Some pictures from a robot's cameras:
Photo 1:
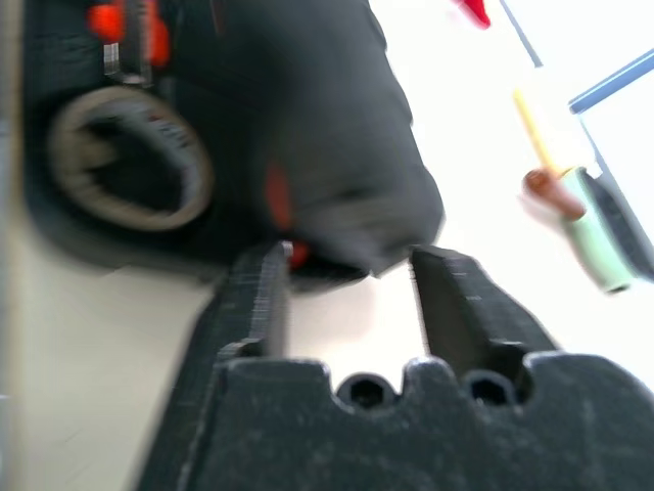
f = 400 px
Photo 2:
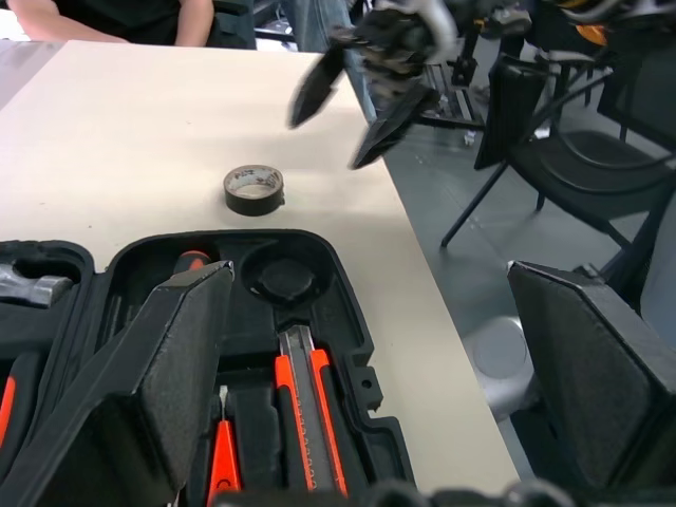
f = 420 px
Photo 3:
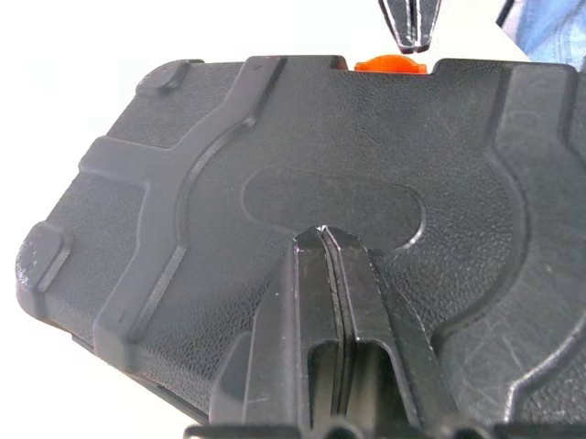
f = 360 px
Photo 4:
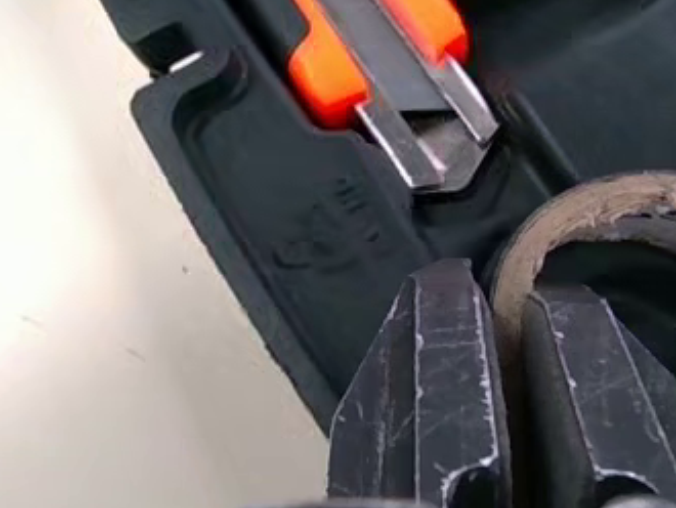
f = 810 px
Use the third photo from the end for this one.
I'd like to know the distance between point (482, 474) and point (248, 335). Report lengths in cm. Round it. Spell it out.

fourteen centimetres

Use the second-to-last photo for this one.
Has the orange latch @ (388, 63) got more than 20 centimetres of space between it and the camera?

no

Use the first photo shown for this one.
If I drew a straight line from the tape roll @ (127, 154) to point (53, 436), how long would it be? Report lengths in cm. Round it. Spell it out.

nine centimetres

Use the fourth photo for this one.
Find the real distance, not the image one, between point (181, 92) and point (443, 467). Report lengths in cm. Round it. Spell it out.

eight centimetres

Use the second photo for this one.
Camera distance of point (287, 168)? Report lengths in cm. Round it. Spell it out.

thirty-nine centimetres

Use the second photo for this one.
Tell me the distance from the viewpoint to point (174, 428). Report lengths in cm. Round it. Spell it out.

seven centimetres

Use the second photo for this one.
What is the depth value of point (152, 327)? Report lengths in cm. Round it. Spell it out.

seven centimetres

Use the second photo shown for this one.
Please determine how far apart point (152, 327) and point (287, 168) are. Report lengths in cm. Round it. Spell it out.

thirty-four centimetres

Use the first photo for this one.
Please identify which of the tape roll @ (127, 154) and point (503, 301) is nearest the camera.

point (503, 301)

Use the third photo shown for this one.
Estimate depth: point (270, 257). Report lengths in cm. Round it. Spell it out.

twelve centimetres

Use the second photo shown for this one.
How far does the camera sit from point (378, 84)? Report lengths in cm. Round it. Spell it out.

thirty-one centimetres

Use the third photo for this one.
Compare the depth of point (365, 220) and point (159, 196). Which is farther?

point (159, 196)

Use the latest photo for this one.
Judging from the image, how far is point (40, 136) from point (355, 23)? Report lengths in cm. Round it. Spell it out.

six centimetres

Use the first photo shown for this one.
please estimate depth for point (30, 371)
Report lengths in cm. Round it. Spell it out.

twelve centimetres

